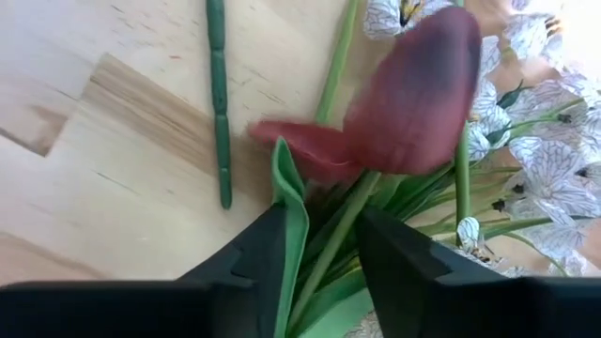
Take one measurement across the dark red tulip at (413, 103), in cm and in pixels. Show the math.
True size ~ 6.3 cm
Edges: (302, 174), (479, 63)
Size in the image = sqrt((479 - 302)**2 + (174 - 63)**2) = 209 px
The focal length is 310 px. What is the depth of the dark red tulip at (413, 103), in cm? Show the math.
Depth = focal length * true size / size in the image = 310 * 6.3 / 209 = 9.3 cm
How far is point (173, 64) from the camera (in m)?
0.109
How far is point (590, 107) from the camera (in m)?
0.112
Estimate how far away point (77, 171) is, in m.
0.112
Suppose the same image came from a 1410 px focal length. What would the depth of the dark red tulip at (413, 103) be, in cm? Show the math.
Depth = focal length * true size / size in the image = 1410 * 6.3 / 209 = 42.5 cm
